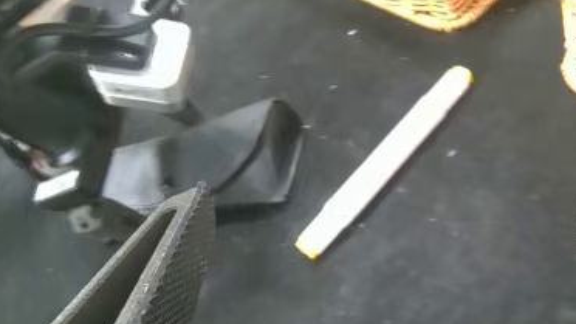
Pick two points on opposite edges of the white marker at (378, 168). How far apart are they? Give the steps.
Actual size ≈ 15.5 cm
Opposite edges: (303, 252), (467, 70)
Size in the image = √((467 − 303)² + (252 − 70)²) = 245 px
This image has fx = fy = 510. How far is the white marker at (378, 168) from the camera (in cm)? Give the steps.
Depth = focal length × actual size ÷ size in the image = 510 × 15.5 ÷ 245 = 32.3 cm
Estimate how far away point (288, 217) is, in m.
0.334
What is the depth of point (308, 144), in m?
0.359
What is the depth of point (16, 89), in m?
0.247
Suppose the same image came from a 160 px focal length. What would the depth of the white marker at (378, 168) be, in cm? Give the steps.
Depth = focal length × actual size ÷ size in the image = 160 × 15.5 ÷ 245 = 10.1 cm
